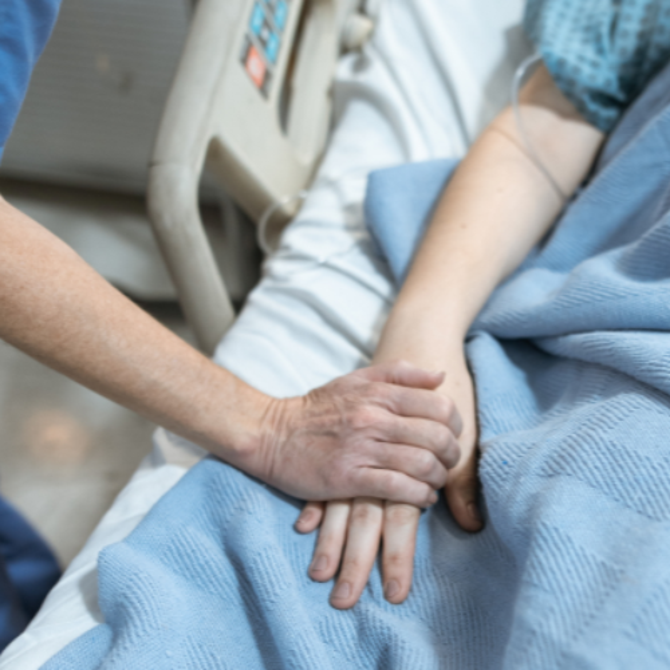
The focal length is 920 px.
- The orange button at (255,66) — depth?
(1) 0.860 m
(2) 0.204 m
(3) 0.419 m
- 1
